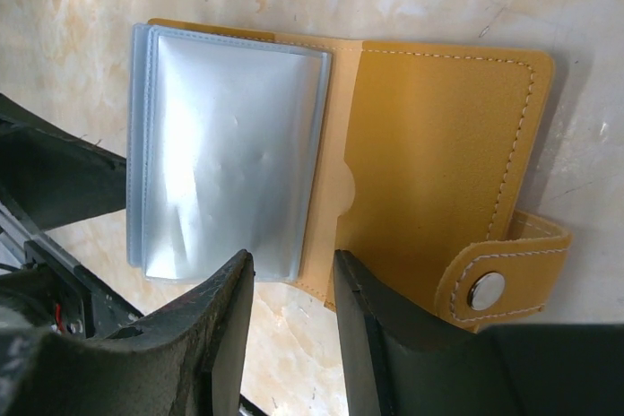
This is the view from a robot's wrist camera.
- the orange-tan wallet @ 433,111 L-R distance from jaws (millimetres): right 42
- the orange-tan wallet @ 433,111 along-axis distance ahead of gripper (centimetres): 1.5
